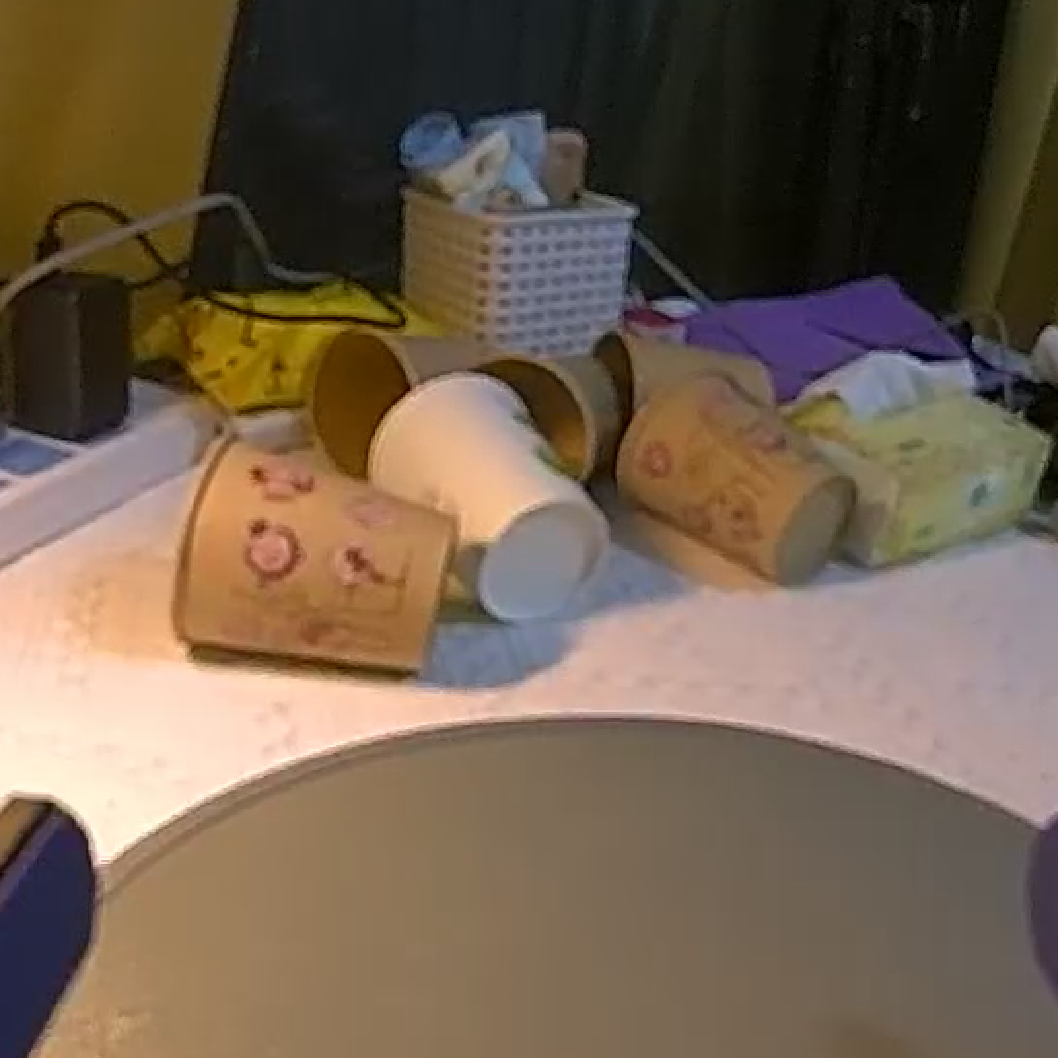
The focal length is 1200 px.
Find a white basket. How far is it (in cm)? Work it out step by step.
Location: (518, 259)
Endpoints: (402, 271), (626, 273)
Apparent span = √((626 − 402)² + (273 − 271)²) = 224 px
Actual span ≈ 12.0 cm
Depth = focal length × actual span / apparent span = 1200 × 12.0 / 224 = 64.3 cm
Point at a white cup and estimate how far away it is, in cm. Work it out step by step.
Location: (494, 493)
Endpoints: (406, 393), (579, 591)
Apparent span = √((579 − 406)² + (591 − 393)²) = 263 px
Actual span ≈ 10.1 cm
Depth = focal length × actual span / apparent span = 1200 × 10.1 / 263 = 46.1 cm
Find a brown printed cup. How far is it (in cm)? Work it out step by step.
Location: (314, 561)
Endpoints: (183, 537), (443, 587)
Apparent span = √((443 − 183)² + (587 − 537)²) = 265 px
Actual span ≈ 8.3 cm
Depth = focal length × actual span / apparent span = 1200 × 8.3 / 265 = 37.6 cm
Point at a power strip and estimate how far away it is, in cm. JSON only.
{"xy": [37, 479], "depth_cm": 44.4}
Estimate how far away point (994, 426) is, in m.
0.540
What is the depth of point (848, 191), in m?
1.202
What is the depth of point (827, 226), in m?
1.220
